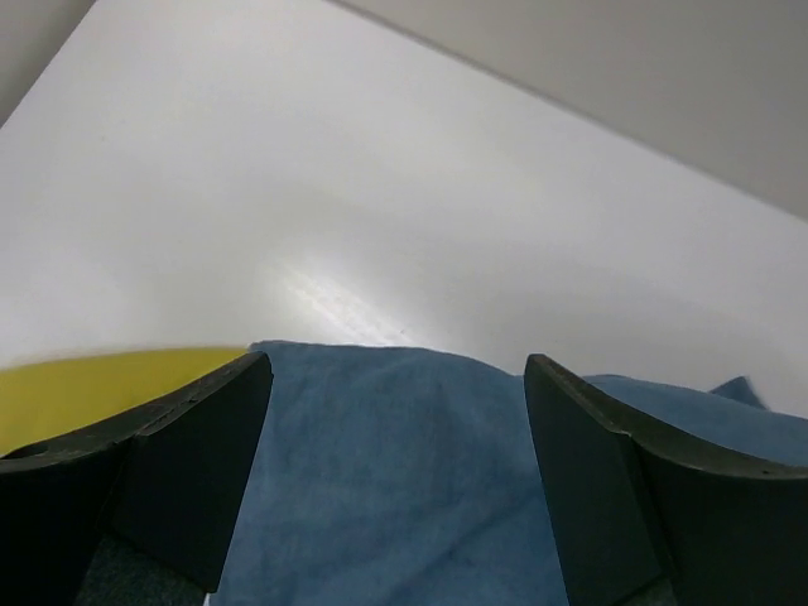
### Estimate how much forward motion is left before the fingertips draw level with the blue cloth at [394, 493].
3.6 centimeters ahead.

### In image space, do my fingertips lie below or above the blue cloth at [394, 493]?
The fingertips appear above the blue cloth at [394, 493] in the photo.

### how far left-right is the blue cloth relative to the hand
Should be 0.9 centimeters to the left.

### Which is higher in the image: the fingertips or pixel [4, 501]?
The fingertips are higher in the image.

